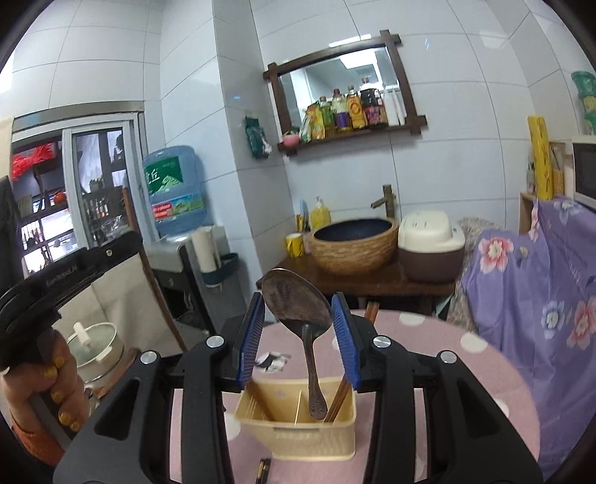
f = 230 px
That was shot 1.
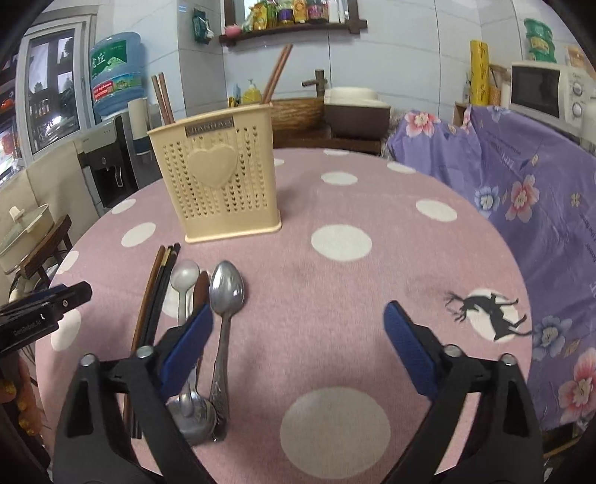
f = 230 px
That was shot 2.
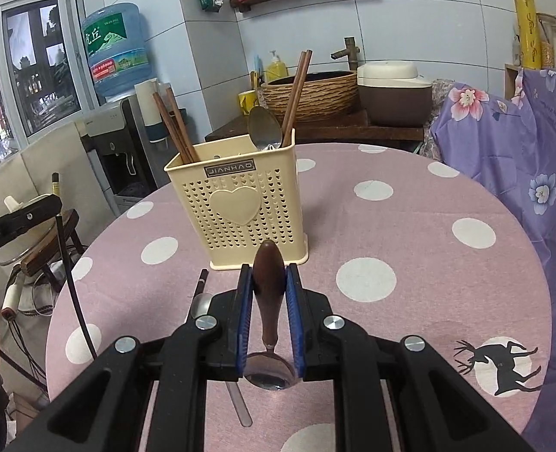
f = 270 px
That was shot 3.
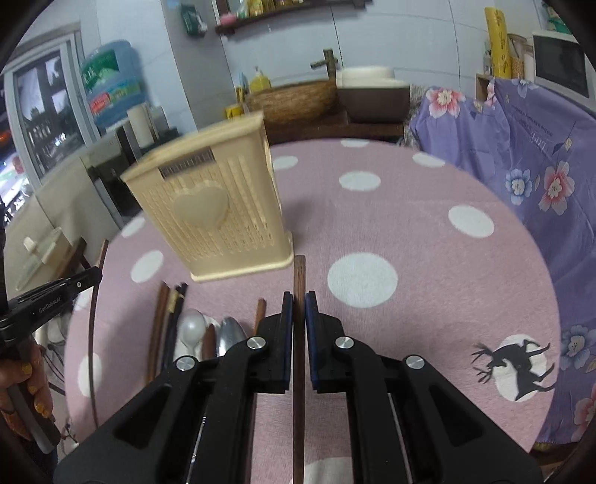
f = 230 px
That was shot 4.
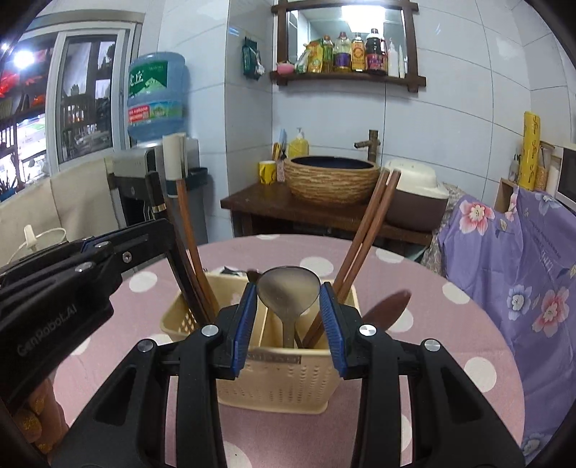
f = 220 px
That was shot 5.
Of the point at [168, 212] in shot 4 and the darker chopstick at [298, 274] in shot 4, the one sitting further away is the point at [168, 212] in shot 4.
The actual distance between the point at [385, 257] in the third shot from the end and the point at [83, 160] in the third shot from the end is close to 120.1 cm.
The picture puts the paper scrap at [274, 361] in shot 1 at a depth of 48.7 cm.
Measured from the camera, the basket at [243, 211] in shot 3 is 28.6 cm away.
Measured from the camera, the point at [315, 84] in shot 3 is 73.5 cm away.
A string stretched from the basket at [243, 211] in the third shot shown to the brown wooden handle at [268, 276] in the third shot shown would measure 17.7 cm.
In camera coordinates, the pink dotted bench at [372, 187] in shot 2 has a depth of 38.7 cm.
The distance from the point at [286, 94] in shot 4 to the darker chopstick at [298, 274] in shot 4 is 70.7 cm.
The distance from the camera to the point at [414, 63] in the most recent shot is 66.0 cm.
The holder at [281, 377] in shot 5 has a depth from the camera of 14.0 cm.
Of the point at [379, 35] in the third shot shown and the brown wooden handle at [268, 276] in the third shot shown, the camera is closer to the brown wooden handle at [268, 276] in the third shot shown.
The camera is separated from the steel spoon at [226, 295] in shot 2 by 18.9 cm.
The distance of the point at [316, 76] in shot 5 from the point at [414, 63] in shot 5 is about 48.1 cm.
